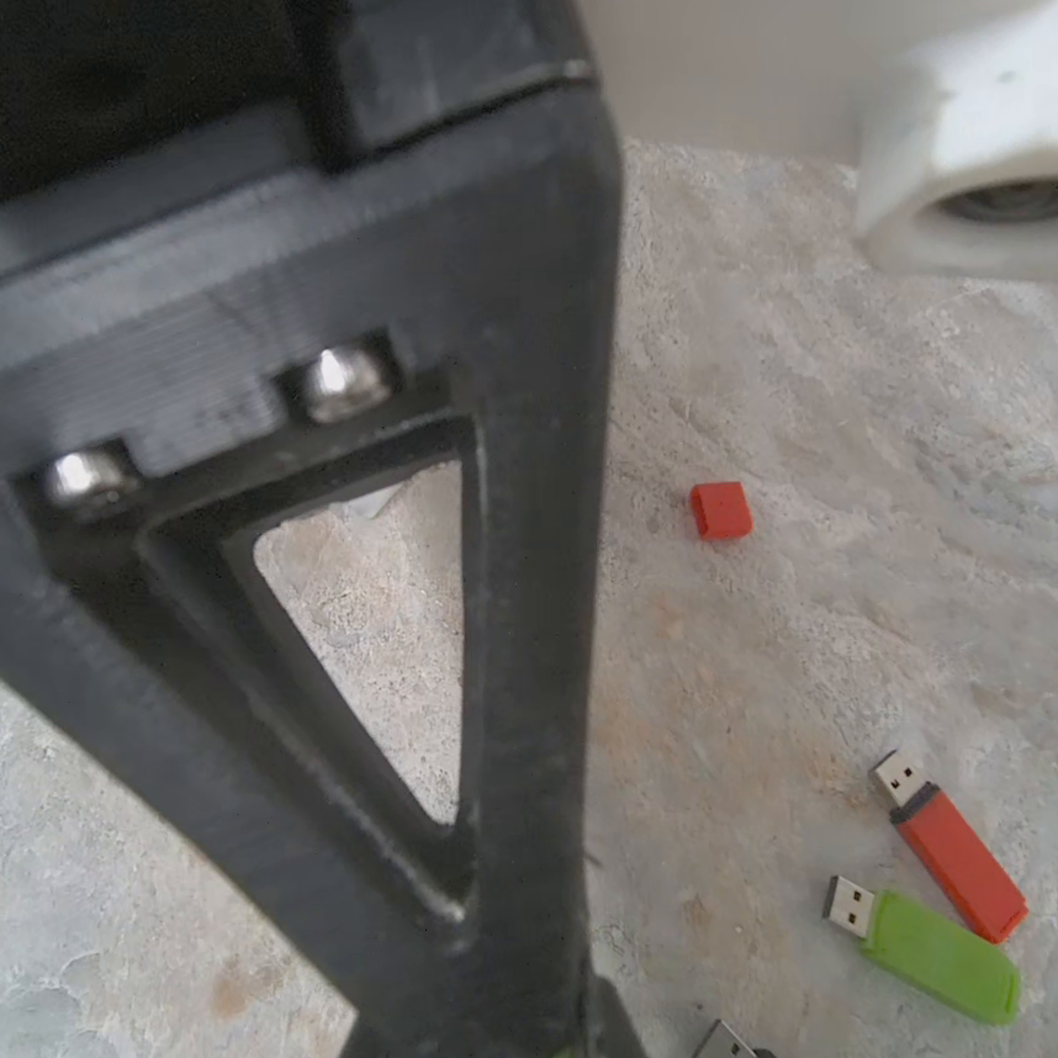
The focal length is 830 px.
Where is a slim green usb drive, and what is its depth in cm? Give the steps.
Location: (911, 943)
Edge pixels: (828, 896), (1018, 1000)
Apparent size = √((1018 - 828)² + (1000 - 896)²) = 217 px
Real size ≈ 5.8 cm
Depth = focal length · real size / apparent size = 830 · 5.8 / 217 = 22.2 cm
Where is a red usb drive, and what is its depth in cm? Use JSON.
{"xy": [929, 820], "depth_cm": 24.7}
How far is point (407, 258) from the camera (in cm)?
5.9
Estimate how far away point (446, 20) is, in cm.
5.6
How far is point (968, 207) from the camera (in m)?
0.077
